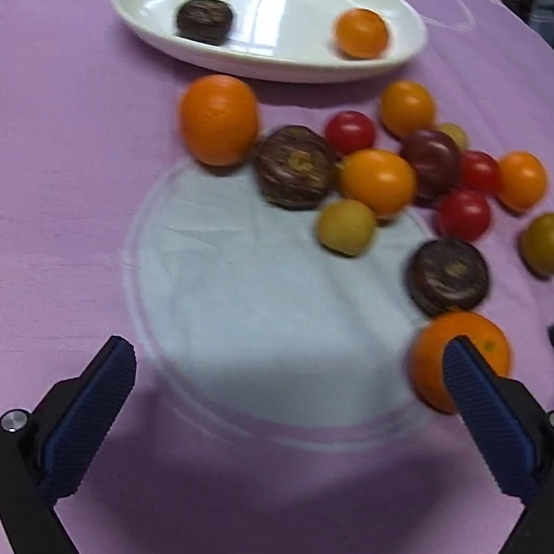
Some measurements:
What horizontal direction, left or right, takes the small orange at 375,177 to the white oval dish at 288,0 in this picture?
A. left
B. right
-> A
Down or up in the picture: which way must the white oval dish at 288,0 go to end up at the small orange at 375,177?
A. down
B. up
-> A
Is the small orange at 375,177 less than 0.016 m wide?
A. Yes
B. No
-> B
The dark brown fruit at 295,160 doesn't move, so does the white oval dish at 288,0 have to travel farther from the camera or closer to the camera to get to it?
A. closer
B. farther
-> A
